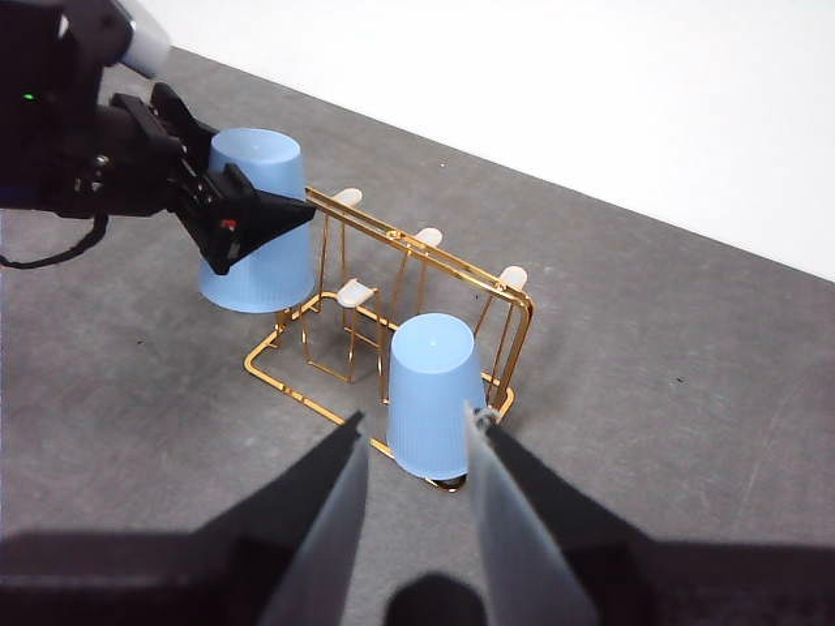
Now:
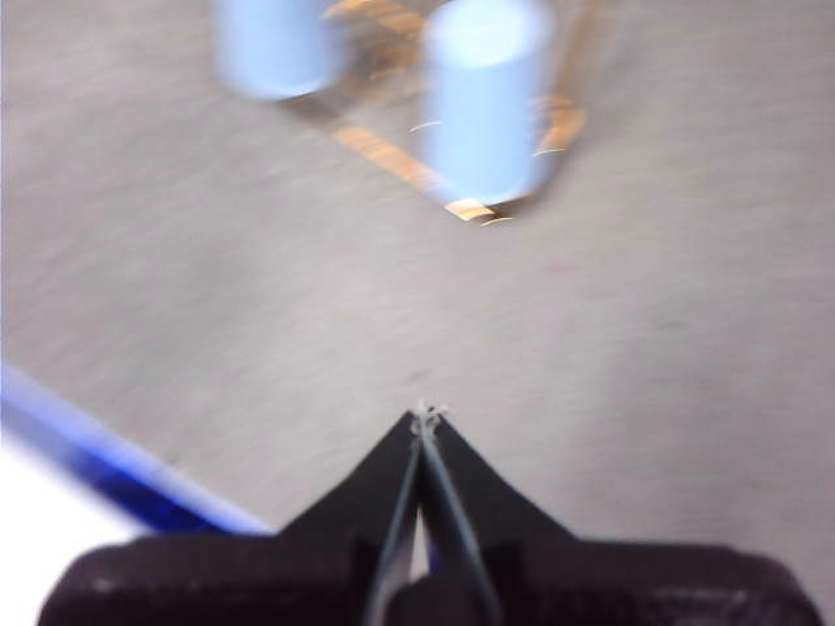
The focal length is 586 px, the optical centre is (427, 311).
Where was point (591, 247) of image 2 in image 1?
hidden
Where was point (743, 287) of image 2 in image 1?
hidden
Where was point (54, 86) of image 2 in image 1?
[56, 362]
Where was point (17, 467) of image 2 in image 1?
out of view
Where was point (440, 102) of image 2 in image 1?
[406, 393]
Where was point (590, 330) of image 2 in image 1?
hidden
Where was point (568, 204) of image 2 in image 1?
hidden
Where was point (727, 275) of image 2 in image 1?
hidden
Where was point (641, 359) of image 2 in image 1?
out of view
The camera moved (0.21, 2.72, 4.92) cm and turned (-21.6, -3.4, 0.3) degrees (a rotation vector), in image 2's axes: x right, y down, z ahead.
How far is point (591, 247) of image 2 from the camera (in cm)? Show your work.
Match in image 1: hidden, so can't triangulate
Estimated depth ≈ 44.6 cm
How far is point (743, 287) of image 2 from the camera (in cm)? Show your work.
Match in image 1: hidden, so can't triangulate
Estimated depth ≈ 44.2 cm
